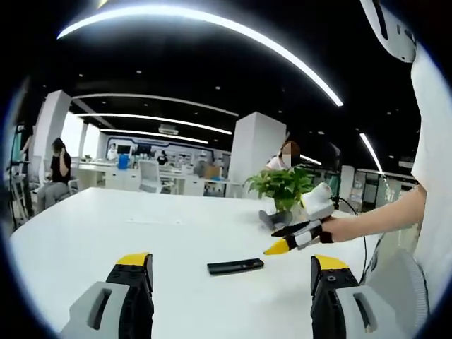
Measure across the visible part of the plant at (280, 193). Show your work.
Actual size: about 21.0 cm
Edge pixels: (278, 170), (282, 210)
Apparent size = sqrt((282 - 278)^2 + (210 - 170)^2) = 40 px
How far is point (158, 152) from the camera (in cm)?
471.2
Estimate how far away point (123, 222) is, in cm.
44.7
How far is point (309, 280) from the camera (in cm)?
28.8
